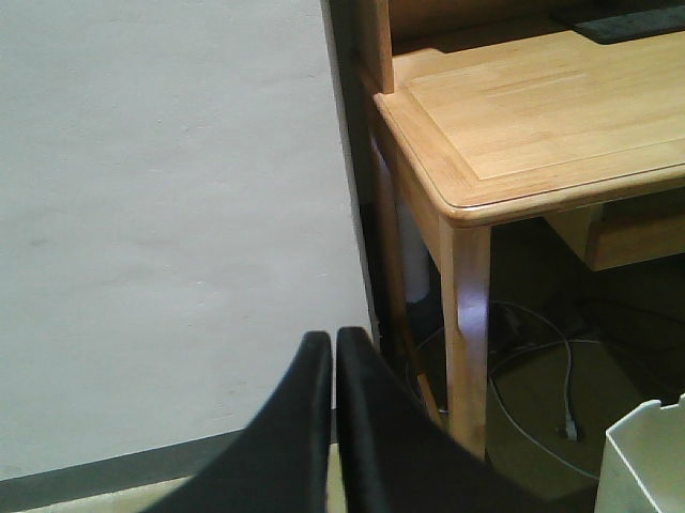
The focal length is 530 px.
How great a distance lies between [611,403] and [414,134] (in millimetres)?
890

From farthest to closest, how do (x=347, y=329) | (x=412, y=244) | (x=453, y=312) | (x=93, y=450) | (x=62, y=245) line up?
(x=412, y=244) > (x=93, y=450) > (x=62, y=245) > (x=453, y=312) > (x=347, y=329)

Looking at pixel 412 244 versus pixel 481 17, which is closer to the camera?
pixel 481 17

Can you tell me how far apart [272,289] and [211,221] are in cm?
16.1

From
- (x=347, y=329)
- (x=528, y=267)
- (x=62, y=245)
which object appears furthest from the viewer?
(x=528, y=267)

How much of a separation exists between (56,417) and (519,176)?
884 mm

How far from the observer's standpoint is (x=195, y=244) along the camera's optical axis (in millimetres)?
805

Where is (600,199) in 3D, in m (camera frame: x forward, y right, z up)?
(0.476, 0.240, 0.030)

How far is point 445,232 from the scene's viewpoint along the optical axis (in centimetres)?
51.7

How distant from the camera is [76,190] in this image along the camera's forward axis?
2.392 ft

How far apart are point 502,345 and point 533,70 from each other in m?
0.805

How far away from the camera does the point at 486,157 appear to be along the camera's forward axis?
535 millimetres

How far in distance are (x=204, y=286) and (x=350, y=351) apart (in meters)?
0.776

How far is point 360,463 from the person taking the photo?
0.072 meters

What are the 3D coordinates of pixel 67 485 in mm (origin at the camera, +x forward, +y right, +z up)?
(1051, -517, -498)

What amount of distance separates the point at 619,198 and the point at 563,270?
3.588 feet

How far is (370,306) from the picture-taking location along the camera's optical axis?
3.084ft

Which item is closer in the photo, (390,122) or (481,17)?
(390,122)

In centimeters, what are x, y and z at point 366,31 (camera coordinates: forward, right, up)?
(73.4, 4.9, 27.8)

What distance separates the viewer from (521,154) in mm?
530

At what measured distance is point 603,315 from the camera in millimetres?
1348

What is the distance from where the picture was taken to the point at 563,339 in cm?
130.6

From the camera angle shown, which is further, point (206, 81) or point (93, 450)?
point (93, 450)
